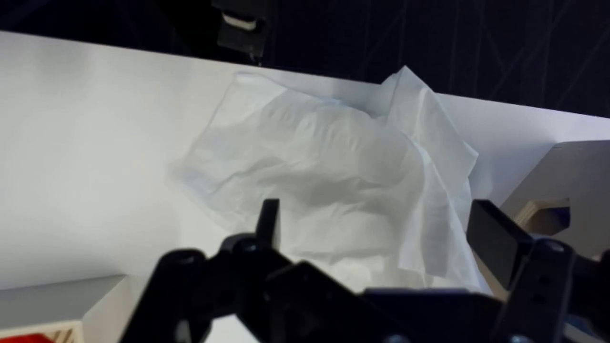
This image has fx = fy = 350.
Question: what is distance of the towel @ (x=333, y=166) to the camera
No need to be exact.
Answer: 9 in.

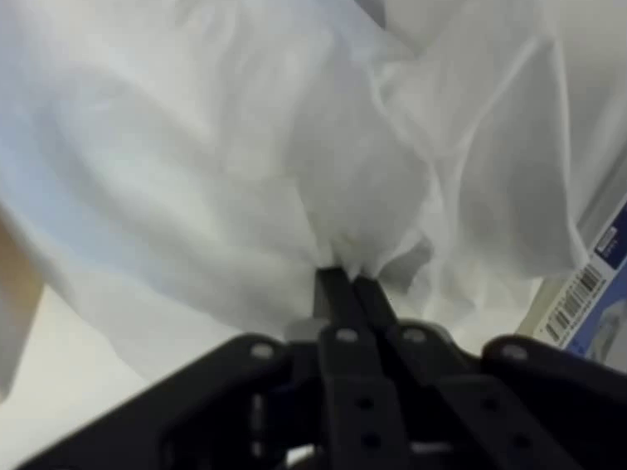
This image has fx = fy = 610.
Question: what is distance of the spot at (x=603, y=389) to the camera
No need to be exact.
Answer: 5 in.

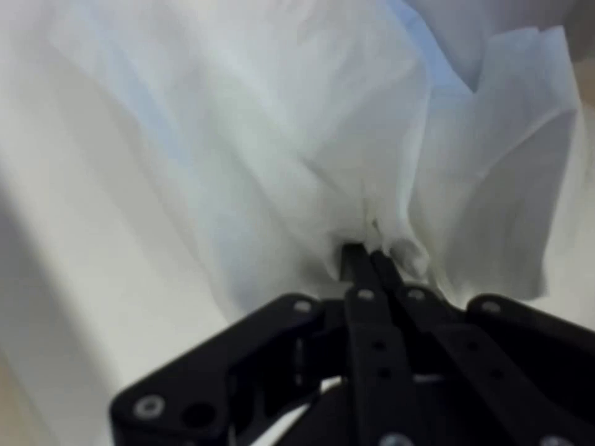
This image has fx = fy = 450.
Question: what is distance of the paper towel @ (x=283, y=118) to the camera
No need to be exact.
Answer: 6 in.

